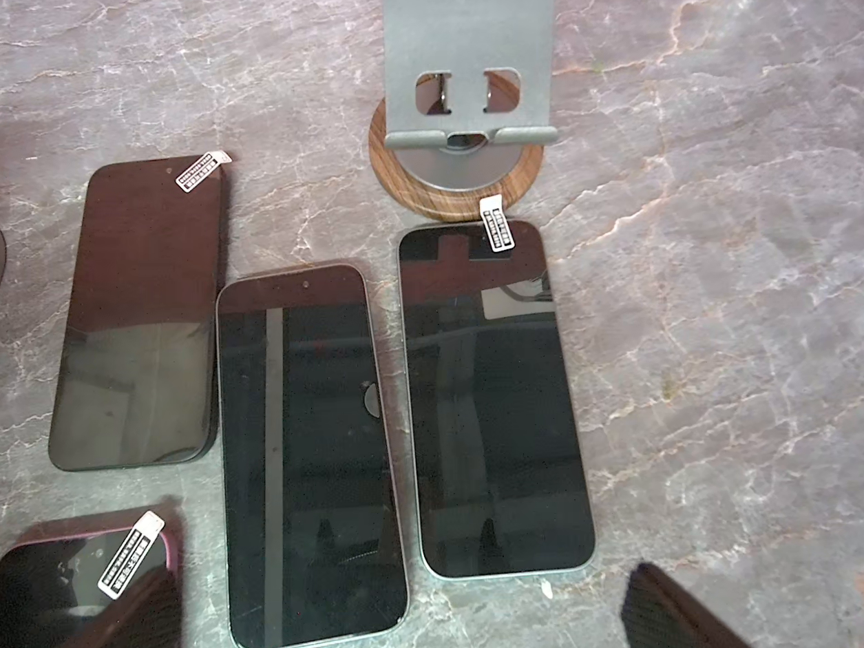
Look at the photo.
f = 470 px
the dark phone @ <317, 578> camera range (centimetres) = 18.3
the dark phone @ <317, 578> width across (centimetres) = 7.0
